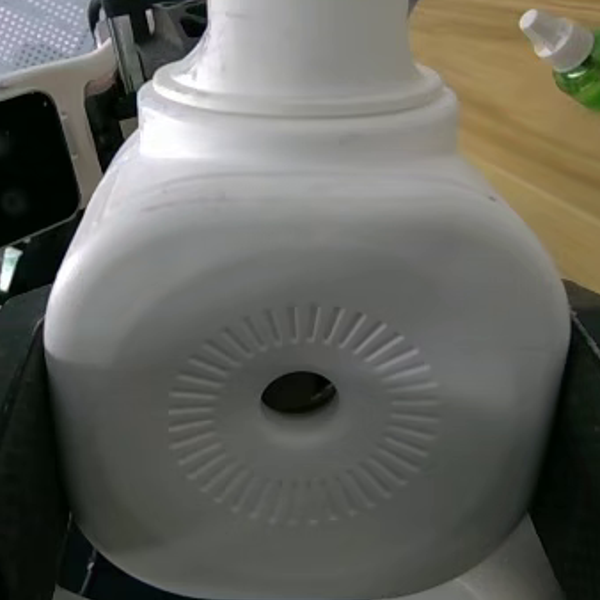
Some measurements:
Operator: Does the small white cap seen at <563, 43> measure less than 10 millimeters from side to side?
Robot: No
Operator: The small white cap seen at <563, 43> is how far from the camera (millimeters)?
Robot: Roughly 403 millimeters
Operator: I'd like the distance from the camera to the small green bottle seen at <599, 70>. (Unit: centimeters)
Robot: Roughly 41 centimeters
